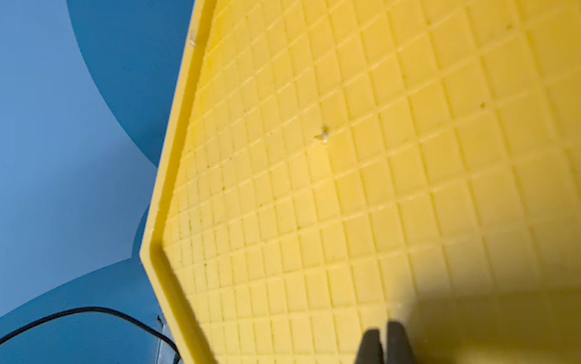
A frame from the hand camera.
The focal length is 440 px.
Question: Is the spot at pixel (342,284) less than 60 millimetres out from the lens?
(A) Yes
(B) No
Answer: B

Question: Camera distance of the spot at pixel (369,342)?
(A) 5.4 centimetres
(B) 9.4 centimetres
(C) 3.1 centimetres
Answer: B

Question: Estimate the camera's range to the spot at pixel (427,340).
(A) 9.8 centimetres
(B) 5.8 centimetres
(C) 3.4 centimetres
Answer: A

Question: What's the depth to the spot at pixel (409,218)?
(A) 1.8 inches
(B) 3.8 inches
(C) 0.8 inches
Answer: B

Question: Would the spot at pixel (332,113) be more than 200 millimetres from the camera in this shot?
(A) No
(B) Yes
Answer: A

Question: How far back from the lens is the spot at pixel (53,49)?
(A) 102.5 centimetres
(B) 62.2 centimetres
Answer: B

